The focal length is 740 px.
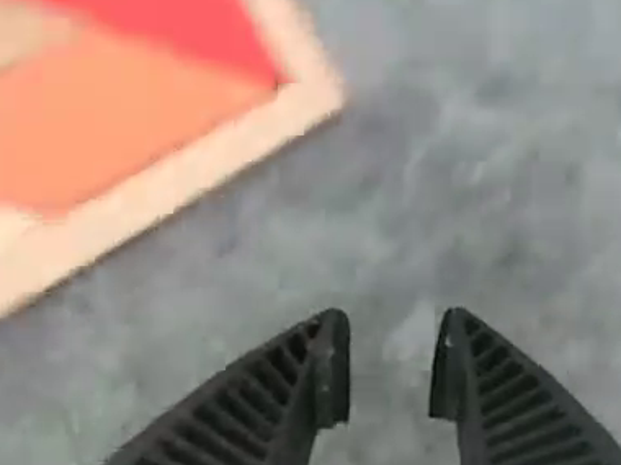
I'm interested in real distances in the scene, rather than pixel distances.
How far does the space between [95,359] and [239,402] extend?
51 millimetres

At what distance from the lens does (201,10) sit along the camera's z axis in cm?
14.8

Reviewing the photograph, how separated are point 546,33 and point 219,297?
104mm

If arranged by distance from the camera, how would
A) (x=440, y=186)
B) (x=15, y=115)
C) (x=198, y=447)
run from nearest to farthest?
(x=198, y=447), (x=15, y=115), (x=440, y=186)

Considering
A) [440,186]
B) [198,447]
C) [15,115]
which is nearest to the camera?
[198,447]

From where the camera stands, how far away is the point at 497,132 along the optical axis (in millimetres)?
175

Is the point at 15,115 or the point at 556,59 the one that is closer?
the point at 15,115

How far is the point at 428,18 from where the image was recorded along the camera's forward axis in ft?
0.56

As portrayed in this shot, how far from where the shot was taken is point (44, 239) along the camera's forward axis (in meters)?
0.14

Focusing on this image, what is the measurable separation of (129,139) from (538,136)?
0.10m

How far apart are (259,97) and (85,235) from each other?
4.2cm

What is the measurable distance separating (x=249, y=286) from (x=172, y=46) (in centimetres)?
5.0

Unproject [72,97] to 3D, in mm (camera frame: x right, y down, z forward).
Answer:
(-43, -25, 140)

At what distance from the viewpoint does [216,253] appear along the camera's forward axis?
152 mm

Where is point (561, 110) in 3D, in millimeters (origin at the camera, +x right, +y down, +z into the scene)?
(63, -31, 181)

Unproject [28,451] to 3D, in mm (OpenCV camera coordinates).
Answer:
(-50, 39, 139)

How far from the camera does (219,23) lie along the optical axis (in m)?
0.15

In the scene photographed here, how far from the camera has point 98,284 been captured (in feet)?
0.48

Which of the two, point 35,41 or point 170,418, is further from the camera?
point 35,41

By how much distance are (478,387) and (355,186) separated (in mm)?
65

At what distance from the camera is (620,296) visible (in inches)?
7.20

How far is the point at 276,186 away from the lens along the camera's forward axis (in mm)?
157

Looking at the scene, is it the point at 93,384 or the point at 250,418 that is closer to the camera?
the point at 250,418
